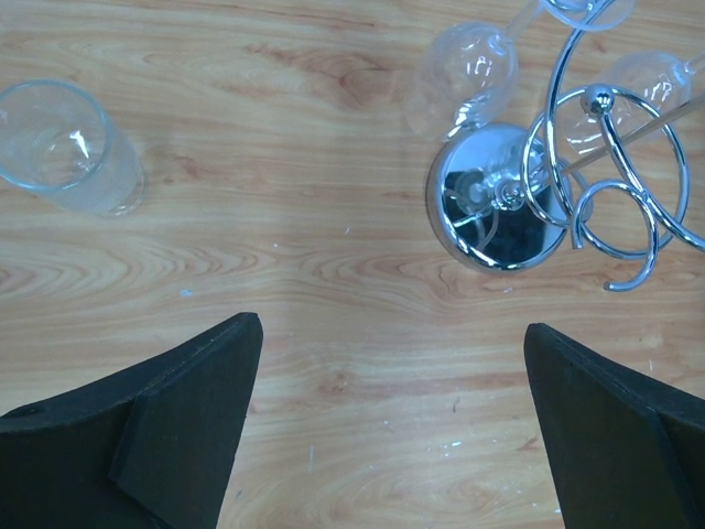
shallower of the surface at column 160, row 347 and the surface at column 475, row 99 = surface at column 475, row 99
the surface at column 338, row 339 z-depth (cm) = 42.0
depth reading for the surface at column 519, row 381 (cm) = 44.3
